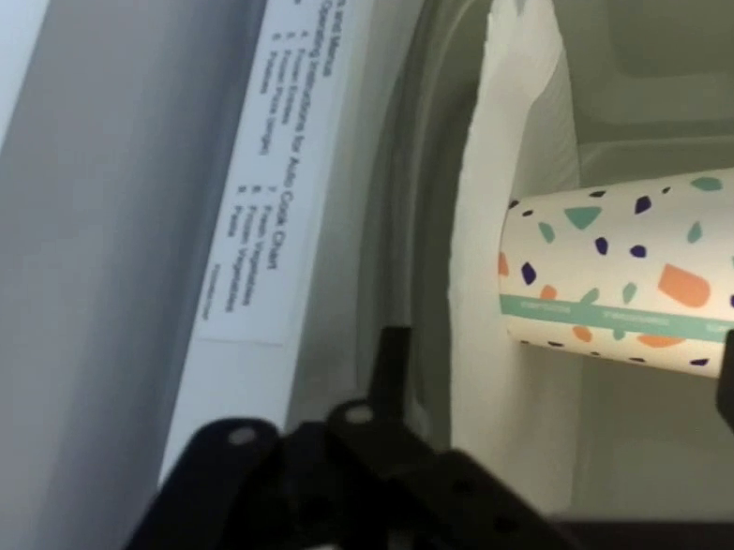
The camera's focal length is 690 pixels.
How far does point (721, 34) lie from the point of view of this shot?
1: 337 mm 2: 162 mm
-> 1
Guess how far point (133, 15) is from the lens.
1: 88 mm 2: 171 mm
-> 2
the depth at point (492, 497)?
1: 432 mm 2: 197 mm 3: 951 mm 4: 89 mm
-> 4
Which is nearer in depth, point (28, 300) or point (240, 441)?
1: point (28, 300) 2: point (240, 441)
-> 2
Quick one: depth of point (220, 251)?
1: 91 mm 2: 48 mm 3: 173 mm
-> 3
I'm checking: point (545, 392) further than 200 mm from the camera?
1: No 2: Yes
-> 2
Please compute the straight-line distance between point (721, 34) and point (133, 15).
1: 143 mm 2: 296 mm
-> 2
